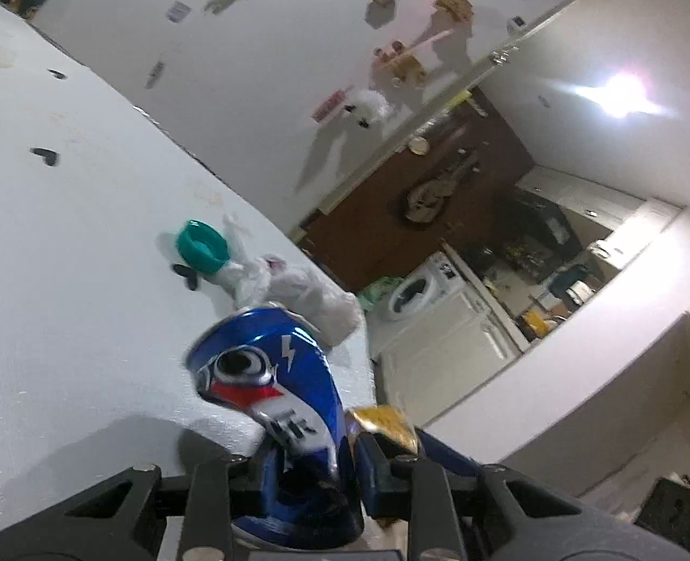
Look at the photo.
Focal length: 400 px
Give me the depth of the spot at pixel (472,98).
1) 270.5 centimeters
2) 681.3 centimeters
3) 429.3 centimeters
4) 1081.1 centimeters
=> 1)
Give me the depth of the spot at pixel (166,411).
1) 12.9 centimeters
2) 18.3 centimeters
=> 2)
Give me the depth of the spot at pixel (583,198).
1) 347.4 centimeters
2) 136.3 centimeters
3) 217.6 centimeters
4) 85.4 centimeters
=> 3)
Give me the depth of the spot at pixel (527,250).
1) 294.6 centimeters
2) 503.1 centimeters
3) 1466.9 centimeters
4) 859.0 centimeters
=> 1)
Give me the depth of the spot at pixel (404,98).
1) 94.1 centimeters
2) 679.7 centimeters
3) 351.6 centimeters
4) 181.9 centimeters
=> 1)
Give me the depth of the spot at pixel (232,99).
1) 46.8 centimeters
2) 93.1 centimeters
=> 2)
